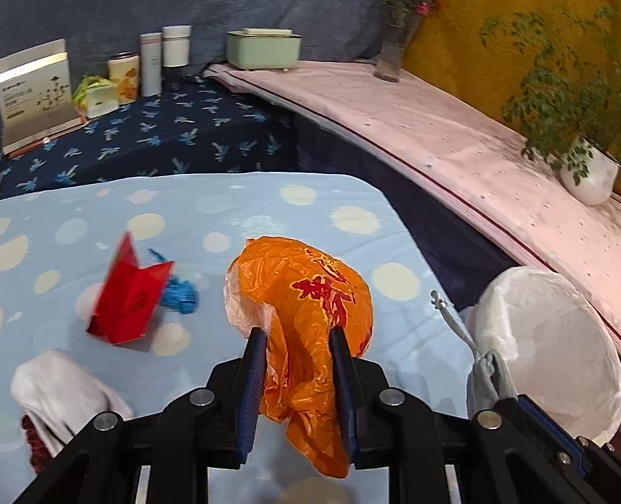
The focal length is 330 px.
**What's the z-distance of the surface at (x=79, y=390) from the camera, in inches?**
Around 6.5 in.

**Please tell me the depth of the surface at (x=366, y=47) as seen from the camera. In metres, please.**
Around 1.098 m.

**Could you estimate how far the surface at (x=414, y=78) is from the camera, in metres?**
Around 1.085 m.

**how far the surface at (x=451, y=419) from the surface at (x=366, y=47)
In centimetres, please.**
Around 135.3 cm.

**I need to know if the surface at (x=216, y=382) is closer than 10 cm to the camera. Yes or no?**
Yes.

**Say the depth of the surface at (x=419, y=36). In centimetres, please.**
Around 96.8 cm.

